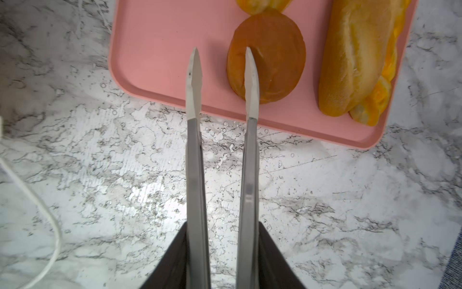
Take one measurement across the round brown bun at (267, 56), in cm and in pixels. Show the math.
True span ≈ 8.3 cm
Endpoints: (229, 46), (303, 67)
Span in pixels = √((303 - 229)² + (67 - 46)²) = 77 px
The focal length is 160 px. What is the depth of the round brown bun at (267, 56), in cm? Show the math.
Distance = focal length · true span / span in pixels = 160 · 8.3 / 77 = 17.2 cm
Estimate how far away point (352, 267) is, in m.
0.278
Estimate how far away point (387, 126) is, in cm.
26.2
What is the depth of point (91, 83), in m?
0.186
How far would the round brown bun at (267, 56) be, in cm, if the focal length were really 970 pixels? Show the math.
Distance = focal length · true span / span in pixels = 970 · 8.3 / 77 = 104.6 cm
